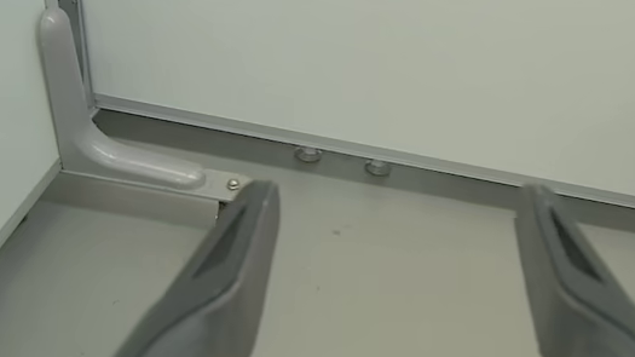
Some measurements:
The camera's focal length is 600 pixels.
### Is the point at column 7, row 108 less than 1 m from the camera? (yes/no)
yes

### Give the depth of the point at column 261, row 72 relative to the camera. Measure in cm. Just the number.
72.4

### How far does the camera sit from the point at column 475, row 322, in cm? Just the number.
67.3

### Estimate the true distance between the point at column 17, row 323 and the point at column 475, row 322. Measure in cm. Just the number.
48.5

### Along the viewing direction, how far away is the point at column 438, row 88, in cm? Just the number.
70.9

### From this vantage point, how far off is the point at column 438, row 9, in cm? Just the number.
64.7

